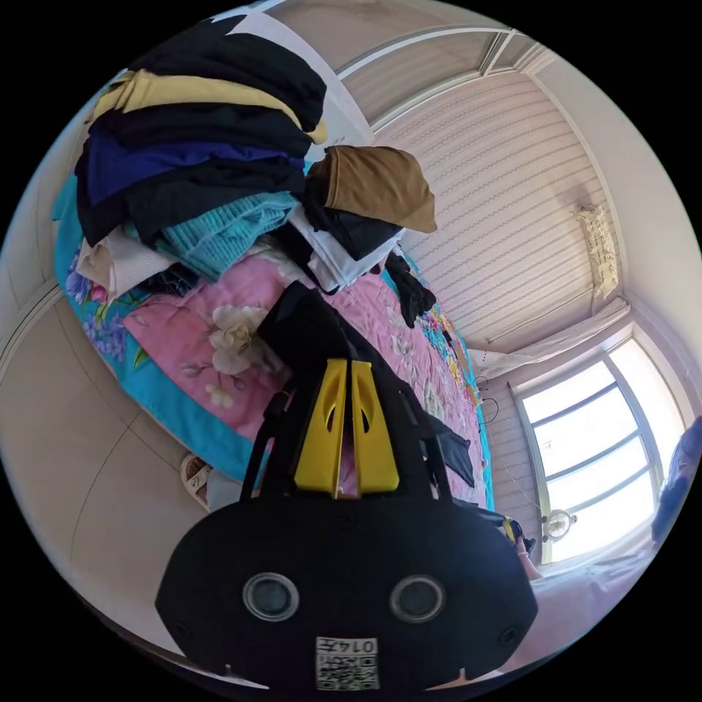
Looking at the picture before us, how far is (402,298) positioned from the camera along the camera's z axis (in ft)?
2.798

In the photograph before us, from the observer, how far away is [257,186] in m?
0.171

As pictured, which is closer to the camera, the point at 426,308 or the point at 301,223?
the point at 301,223

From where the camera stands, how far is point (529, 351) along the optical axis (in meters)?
1.700

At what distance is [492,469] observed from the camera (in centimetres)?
135.3

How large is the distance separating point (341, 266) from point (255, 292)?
0.161 meters

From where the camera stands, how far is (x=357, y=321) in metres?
0.489

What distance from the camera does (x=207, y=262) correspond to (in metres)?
0.170

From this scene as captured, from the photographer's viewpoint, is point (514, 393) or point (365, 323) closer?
point (365, 323)

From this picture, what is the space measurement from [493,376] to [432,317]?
1.306 meters

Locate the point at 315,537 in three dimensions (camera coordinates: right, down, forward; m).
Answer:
(-0.010, 0.047, 0.041)

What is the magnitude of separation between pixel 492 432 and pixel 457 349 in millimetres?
912

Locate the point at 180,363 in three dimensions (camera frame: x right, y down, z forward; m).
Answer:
(-0.197, 0.006, 0.186)

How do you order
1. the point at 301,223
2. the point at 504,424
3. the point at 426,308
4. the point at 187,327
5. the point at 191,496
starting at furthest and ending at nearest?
the point at 504,424 > the point at 426,308 > the point at 191,496 > the point at 301,223 > the point at 187,327

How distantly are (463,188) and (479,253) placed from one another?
1.866ft

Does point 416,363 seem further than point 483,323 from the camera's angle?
No

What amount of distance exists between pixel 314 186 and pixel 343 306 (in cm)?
26.8

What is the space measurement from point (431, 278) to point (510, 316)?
931 mm

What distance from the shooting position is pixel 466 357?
5.616ft

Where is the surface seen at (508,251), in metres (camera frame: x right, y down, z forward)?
(1.342, -0.926, 1.330)

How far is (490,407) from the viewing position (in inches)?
70.26

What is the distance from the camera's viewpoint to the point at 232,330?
0.236m

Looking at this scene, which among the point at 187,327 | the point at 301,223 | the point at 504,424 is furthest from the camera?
the point at 504,424
